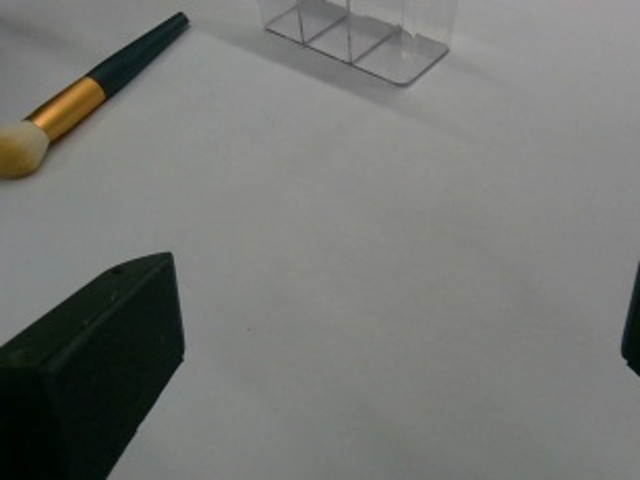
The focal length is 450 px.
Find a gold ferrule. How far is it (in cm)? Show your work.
Pixel: (56, 116)
Edge pixels: (42, 127), (98, 85)
Size in the image = √((98 − 42)² + (127 − 85)²) = 70 px
True size ≈ 4.2 cm
Depth = focal length × true size ÷ size in the image = 450 × 4.2 ÷ 70 = 27.0 cm
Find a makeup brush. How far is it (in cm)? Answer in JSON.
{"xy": [5, 150], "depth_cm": 23.2}
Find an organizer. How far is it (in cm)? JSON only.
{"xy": [382, 36], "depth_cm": 26.2}
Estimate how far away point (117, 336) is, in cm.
6.8
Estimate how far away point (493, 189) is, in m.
0.23
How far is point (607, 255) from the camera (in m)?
0.21
